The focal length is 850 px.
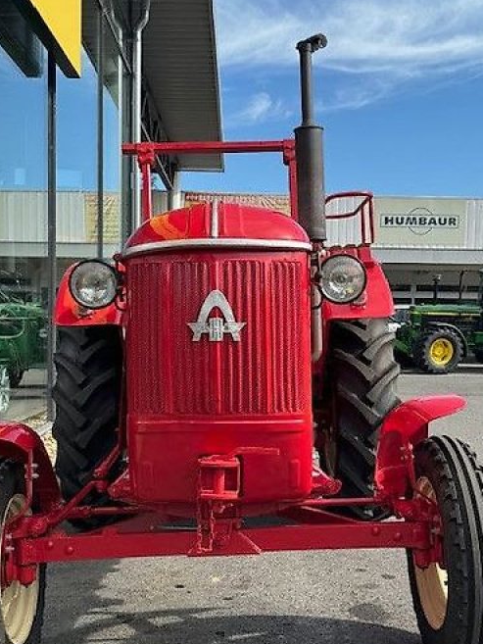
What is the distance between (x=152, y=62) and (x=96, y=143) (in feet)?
16.2

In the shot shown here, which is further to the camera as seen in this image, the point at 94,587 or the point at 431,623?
the point at 94,587

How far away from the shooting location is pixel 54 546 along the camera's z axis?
2989 mm

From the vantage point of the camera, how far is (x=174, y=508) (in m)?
2.96

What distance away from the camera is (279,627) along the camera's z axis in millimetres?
3472

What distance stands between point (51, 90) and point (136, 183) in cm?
423

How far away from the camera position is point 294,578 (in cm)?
413

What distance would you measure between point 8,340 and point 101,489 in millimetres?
4100

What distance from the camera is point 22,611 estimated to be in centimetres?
311

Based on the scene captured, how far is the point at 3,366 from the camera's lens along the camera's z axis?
23.1ft

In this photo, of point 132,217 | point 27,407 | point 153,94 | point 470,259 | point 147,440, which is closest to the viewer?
point 147,440

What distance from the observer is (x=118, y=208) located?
11396mm

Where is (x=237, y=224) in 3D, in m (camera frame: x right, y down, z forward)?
(-0.01, -0.33, 2.91)

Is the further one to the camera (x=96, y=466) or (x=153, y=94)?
(x=153, y=94)

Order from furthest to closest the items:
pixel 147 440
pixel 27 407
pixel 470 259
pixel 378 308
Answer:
pixel 470 259 > pixel 27 407 > pixel 378 308 > pixel 147 440

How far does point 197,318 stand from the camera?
280 cm

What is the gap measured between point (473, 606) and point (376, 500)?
53cm

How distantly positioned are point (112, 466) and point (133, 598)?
0.77 meters

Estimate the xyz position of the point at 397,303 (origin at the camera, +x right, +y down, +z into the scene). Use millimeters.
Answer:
(5566, -662, 30370)

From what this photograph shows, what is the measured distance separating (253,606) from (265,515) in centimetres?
86

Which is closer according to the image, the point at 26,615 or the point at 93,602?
the point at 26,615

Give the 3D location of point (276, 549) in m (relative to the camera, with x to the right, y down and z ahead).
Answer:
(0.13, 0.81, 2.99)

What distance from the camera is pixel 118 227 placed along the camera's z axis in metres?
11.3
